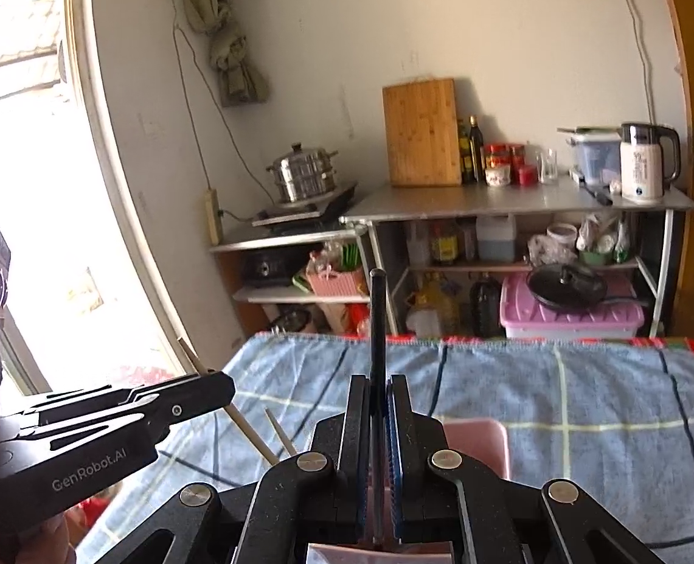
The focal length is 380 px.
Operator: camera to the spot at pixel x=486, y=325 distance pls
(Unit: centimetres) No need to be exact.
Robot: Somewhere near 156 cm.
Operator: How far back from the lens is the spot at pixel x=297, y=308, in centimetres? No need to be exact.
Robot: It's 176 cm away.
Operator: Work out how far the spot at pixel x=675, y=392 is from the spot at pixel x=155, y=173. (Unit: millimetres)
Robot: It comes to 1622 mm.
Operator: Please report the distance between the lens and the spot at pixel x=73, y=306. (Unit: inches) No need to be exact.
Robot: Estimated at 128 in.
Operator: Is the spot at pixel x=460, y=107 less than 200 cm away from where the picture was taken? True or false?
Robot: true
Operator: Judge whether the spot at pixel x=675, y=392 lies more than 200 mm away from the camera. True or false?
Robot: true
